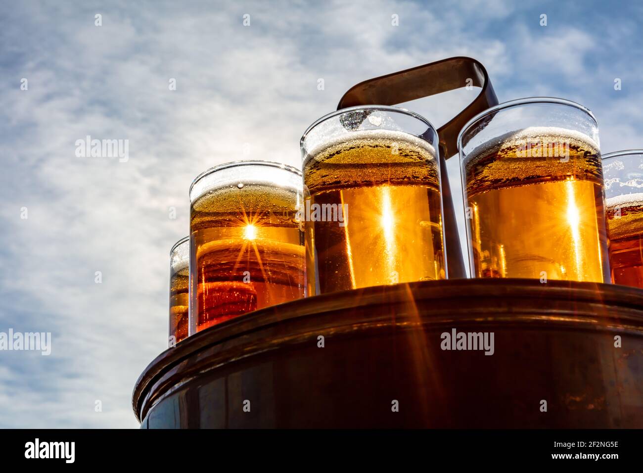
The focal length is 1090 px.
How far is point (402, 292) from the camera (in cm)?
44.7
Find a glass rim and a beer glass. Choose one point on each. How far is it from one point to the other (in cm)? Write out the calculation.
Glass rim: pixel (364, 107), depth ≈ 54.6 cm
Beer glass: pixel (371, 199), depth ≈ 51.8 cm
Offset across the image ≈ 4.7 cm
Depth offset = 54.6 - 51.8 = 2.8 cm
Total distance = √(offset across the image² + depth offset²) = √(4.7² + 2.8²) = 5.5 cm
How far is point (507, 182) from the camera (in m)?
0.521
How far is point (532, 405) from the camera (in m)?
0.434
